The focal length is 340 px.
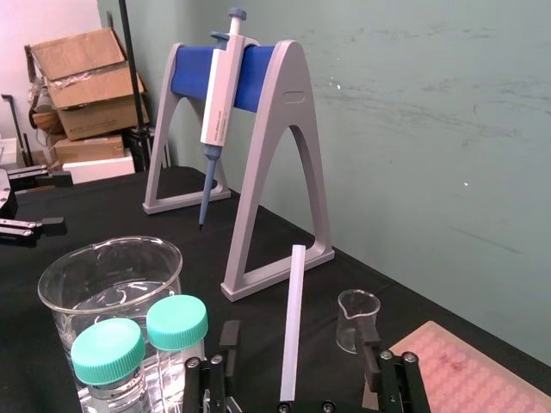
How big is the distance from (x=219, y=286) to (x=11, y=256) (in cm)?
31.1

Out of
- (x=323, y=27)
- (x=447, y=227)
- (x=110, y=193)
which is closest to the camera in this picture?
(x=447, y=227)

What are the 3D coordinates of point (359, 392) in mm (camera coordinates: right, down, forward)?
(69, 155, 288)

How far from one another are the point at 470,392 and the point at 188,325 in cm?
19.6

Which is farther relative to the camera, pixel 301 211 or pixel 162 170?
pixel 301 211

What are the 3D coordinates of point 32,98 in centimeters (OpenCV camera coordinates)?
(-128.8, -59.4, 175.3)

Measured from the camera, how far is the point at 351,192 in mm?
810

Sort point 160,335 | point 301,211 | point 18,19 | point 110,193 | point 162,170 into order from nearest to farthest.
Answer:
1. point 160,335
2. point 110,193
3. point 162,170
4. point 301,211
5. point 18,19

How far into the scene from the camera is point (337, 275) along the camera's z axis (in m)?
0.44

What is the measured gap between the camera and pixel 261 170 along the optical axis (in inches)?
13.89

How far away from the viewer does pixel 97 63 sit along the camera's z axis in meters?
1.60

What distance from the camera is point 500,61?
1.632 feet

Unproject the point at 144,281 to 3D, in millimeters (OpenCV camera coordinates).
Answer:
(-114, 59, 285)

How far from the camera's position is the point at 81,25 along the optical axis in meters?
2.25

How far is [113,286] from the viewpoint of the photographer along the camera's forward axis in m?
0.28

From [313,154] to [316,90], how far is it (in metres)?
0.48

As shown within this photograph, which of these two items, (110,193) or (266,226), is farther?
(110,193)

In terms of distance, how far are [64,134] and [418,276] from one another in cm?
202.5

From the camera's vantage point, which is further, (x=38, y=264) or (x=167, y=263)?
(x=38, y=264)

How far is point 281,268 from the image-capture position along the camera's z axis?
43.0cm

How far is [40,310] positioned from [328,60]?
70.6cm

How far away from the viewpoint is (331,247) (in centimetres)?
47.3

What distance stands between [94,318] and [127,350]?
4.4 centimetres
